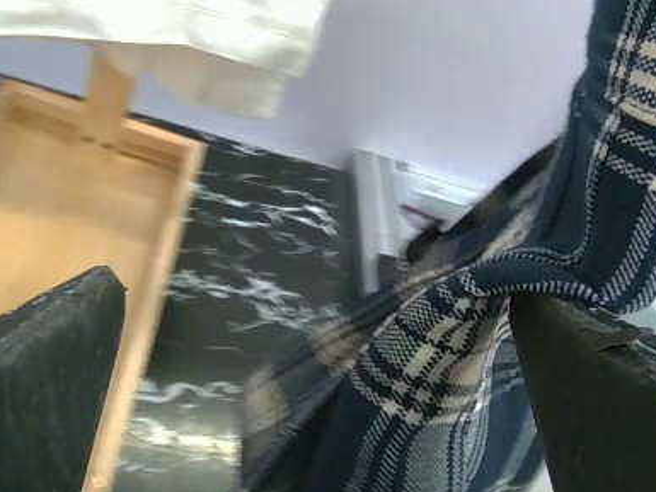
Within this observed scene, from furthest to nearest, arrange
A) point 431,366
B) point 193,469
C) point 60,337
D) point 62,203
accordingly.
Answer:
point 62,203, point 193,469, point 431,366, point 60,337

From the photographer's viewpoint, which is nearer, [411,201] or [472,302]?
[472,302]

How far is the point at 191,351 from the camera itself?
67.0 cm

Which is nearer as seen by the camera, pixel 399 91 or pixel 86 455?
pixel 86 455

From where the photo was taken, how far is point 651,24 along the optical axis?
115 mm

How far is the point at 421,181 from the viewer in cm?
102.4

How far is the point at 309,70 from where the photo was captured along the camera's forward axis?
893mm

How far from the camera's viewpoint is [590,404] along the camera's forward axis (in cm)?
10.9

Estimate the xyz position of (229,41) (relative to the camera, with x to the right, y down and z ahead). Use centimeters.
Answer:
(-8.4, -17.3, 55.2)

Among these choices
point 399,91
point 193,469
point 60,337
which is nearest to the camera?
point 60,337

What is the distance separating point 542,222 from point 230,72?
544 mm

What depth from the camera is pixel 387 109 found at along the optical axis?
94.8 centimetres

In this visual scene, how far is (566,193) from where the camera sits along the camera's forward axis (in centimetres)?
12.7

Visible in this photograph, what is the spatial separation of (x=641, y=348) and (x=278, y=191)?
0.791m

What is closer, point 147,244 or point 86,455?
point 86,455

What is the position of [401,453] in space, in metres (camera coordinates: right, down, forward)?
(0.015, 0.043, 0.142)

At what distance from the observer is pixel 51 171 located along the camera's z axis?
2.430ft

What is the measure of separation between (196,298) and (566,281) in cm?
62.1

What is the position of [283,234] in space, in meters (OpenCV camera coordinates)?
(-0.055, -0.016, 0.830)

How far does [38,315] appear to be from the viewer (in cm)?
11.0

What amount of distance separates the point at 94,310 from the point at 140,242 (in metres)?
0.616

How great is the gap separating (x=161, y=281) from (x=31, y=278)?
0.407 feet

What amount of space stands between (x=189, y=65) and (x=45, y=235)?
23.4 centimetres
